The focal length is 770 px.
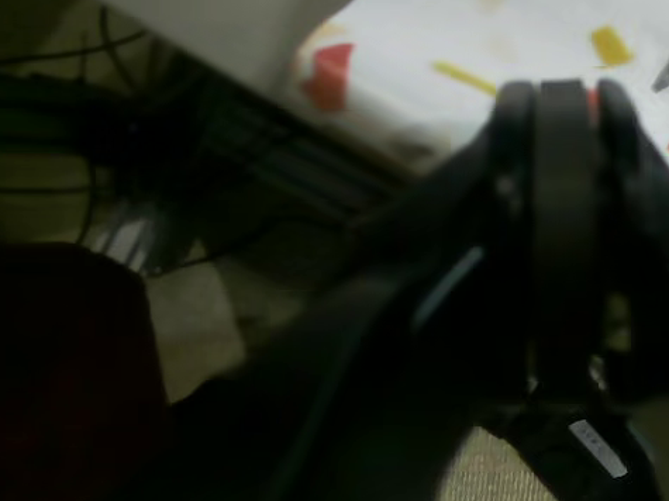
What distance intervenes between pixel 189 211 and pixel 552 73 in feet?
3.045

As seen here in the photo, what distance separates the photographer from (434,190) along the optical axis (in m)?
0.095

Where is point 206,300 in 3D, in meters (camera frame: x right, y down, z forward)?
(-0.149, 0.059, 1.055)

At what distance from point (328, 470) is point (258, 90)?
0.128 meters

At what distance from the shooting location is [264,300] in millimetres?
1030

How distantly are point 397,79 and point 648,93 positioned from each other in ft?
0.172

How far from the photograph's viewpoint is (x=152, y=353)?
843mm

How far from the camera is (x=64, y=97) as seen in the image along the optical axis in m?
0.790

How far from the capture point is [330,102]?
14.9 centimetres

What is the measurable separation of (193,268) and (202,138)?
0.168m

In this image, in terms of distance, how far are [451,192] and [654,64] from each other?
3.21 inches

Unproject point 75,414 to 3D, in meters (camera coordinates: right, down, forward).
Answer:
(-0.198, 0.130, 0.720)

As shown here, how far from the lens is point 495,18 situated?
0.153 m

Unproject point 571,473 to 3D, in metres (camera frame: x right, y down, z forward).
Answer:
(0.305, 0.292, 0.980)

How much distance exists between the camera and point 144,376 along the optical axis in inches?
31.97

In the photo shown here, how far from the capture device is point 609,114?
101 mm

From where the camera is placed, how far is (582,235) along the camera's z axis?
91 mm

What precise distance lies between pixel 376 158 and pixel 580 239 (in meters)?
0.069
